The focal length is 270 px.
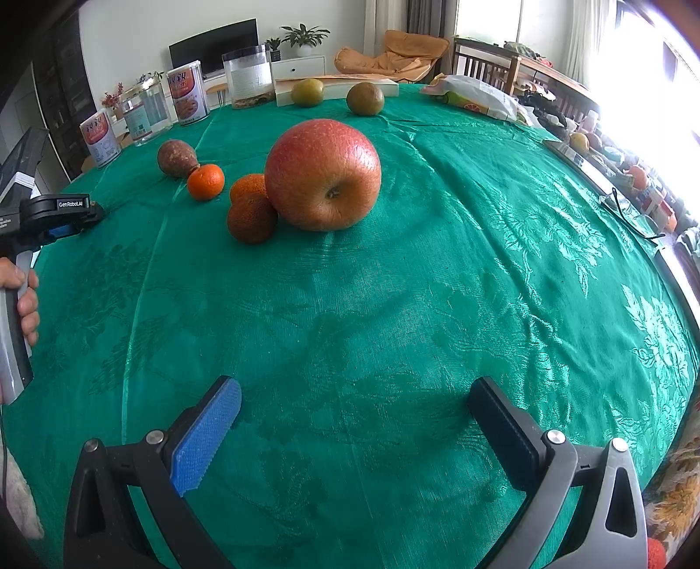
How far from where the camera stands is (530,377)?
110mm

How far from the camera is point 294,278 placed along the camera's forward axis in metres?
0.14

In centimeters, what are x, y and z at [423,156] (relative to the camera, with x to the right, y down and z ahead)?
(6.6, -13.6, 22.3)

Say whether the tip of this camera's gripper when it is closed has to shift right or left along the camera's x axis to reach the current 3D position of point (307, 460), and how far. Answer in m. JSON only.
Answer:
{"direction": "left", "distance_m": 0.020}

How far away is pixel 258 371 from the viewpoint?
0.376ft

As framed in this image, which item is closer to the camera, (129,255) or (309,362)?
(309,362)

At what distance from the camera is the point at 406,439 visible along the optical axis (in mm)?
99

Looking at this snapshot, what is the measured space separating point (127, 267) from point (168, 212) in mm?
62

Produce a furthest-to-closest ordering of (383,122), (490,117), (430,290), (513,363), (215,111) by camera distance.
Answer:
(215,111)
(490,117)
(383,122)
(430,290)
(513,363)

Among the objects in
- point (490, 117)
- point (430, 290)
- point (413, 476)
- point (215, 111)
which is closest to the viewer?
point (413, 476)

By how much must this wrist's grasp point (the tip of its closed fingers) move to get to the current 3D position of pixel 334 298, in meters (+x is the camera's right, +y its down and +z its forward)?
(-0.011, -0.038, 0.007)

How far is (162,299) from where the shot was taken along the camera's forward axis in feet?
0.45

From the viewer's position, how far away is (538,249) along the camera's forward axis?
159 mm

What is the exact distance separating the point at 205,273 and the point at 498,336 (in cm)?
16.9

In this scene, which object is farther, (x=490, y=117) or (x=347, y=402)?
(x=490, y=117)

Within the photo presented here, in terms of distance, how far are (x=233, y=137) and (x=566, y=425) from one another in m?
0.41

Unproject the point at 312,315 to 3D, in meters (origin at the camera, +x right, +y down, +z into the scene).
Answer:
(-0.020, 0.007, 0.130)

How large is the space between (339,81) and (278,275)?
1.261 feet

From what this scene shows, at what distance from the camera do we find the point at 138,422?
0.310 feet

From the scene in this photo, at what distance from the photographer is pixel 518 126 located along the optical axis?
0.32 metres

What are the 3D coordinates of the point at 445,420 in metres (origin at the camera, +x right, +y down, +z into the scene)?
(0.039, 0.051, 0.102)

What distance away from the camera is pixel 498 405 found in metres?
0.08

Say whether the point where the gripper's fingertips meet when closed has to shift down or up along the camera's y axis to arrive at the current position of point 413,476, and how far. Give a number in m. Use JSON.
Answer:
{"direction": "down", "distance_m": 0.034}

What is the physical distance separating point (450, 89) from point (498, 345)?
421mm

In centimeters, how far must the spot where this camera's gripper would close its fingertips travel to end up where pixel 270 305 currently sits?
5.6

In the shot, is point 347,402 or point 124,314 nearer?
point 347,402

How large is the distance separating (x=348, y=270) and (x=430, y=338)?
5.6 cm
